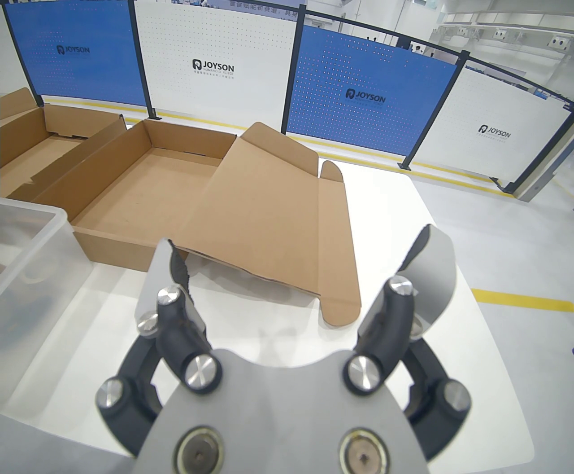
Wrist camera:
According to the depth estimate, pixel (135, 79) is 2.1 m from the camera.
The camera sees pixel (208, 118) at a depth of 2.4 m.
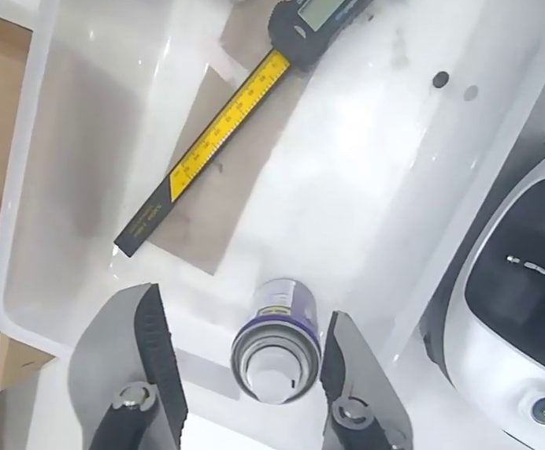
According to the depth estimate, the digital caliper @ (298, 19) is 0.2 m from the camera.
